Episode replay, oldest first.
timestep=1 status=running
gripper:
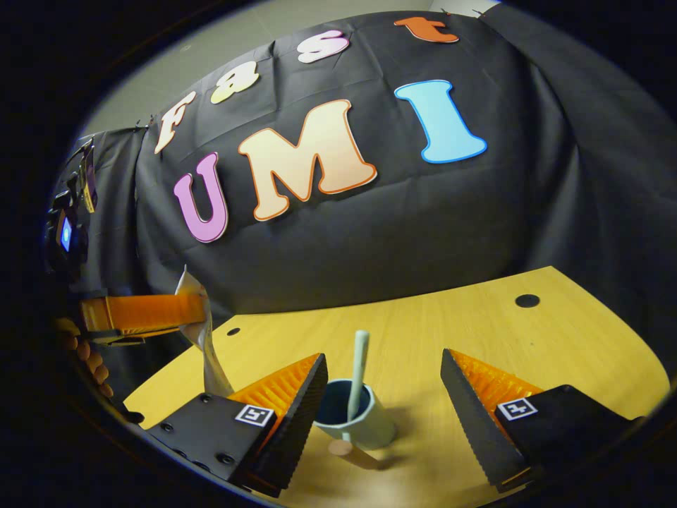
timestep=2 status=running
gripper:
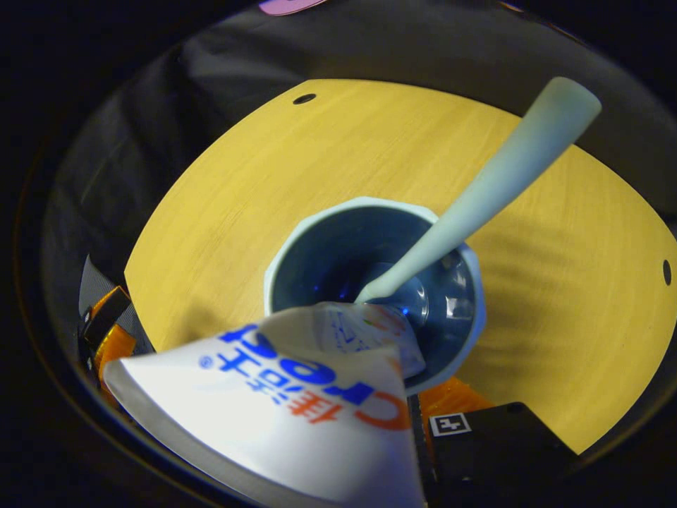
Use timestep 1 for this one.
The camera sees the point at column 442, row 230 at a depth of 50.6 cm.
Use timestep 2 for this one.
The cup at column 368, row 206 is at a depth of 7.9 cm.
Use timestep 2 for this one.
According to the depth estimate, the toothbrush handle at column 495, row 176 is 3.9 cm from the camera.
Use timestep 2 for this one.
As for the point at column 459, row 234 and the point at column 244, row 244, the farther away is the point at column 244, row 244.
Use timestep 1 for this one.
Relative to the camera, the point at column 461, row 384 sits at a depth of 8.7 cm.
